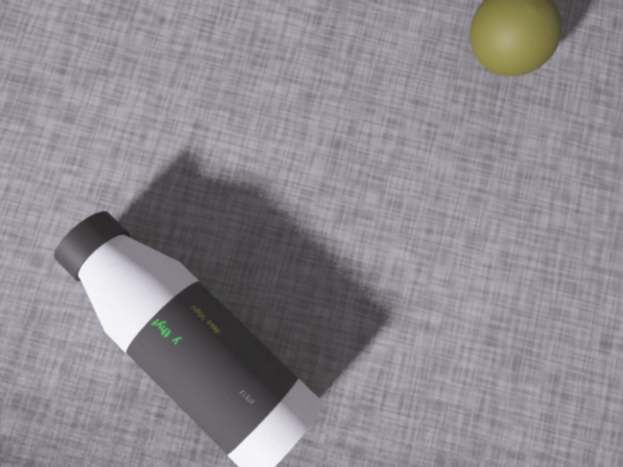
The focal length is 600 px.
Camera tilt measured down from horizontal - 80 deg
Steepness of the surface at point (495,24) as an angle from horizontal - 48 deg
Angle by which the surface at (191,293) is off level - 50 deg
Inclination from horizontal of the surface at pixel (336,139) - 0 deg
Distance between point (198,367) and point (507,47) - 0.195 m
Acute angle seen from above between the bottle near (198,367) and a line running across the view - 44 deg
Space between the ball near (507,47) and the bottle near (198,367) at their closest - 0.167 m
